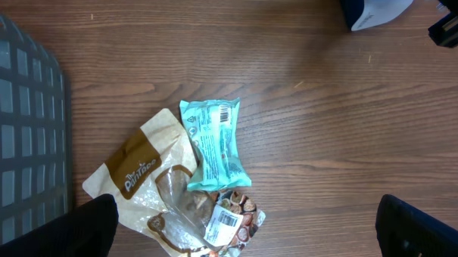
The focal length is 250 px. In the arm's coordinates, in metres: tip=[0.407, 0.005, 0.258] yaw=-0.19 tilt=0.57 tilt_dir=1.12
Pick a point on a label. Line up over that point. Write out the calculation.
Label: pixel (224, 224)
Spot straight below the gripper: (214, 164)
Gap right in the image: about 0.013 m
Gap up in the image: about -0.073 m
Image right, in the arm's axes = (cos(yaw), sin(yaw)) = (cos(-0.19), sin(-0.19)) = (0.982, -0.189)
Image up, in the arm's axes = (-sin(yaw), cos(yaw)) = (0.189, 0.982)
Move = gap right * image right + gap up * image up = 0.013 * (0.982, -0.189) + (-0.073) * (0.189, 0.982) = (-0.001, -0.074) m
Goal = tip + move = (0.407, 0.005) + (-0.001, -0.074) = (0.406, -0.069) m
Distance to move = sqrt((-0.001)^2 + (-0.074)^2) = 0.074 m
Lined up to begin with (within 0.02 m)? 0.074 >= 0.02, so no
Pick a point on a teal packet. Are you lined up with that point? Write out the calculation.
Teal packet: pixel (209, 116)
Spot straight below the gripper: (214, 164)
Gap right in the image: about -0.008 m
Gap up in the image: about 0.064 m
Image right, in the arm's axes = (cos(yaw), sin(yaw)) = (cos(-0.19), sin(-0.19)) = (0.982, -0.189)
Image up, in the arm's axes = (-sin(yaw), cos(yaw)) = (0.189, 0.982)
Move = gap right * image right + gap up * image up = -0.008 * (0.982, -0.189) + 0.064 * (0.189, 0.982) = (0.004, 0.064) m
Goal = tip + move = (0.407, 0.005) + (0.004, 0.064) = (0.411, 0.069) m
Distance to move = sqrt(0.004^2 + 0.064^2) = 0.064 m
Lined up (within 0.02 m)? 0.064 >= 0.02, so no
